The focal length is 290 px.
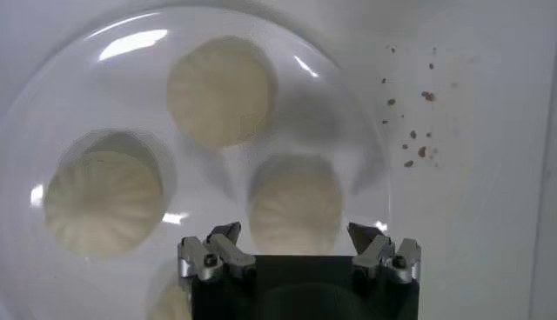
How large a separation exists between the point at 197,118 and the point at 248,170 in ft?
0.20

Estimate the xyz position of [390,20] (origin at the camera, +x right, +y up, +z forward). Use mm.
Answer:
(100, 130, 261)

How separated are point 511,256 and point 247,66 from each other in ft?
1.09

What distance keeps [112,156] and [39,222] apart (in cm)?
7.7

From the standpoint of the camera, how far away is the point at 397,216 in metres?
0.28

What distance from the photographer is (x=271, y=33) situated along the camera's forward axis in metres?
0.23

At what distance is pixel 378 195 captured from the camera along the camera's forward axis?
0.878ft

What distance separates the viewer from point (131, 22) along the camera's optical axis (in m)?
0.22

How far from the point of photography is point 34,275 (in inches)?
8.97

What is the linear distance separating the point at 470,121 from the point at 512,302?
7.97 inches

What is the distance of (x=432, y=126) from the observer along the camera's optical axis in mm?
275

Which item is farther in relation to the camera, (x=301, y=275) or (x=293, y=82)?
(x=293, y=82)

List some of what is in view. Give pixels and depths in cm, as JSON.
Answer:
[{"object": "plate", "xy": [53, 103], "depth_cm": 21.5}]

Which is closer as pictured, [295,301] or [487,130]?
[295,301]

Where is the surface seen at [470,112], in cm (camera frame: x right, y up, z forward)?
(18.7, 4.8, 28.0)

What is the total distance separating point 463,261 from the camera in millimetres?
292

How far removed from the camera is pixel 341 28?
0.837 ft

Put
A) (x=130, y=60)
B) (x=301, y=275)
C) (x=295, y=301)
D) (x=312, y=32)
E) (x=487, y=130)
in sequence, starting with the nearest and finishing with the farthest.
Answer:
(x=295, y=301) < (x=301, y=275) < (x=130, y=60) < (x=312, y=32) < (x=487, y=130)
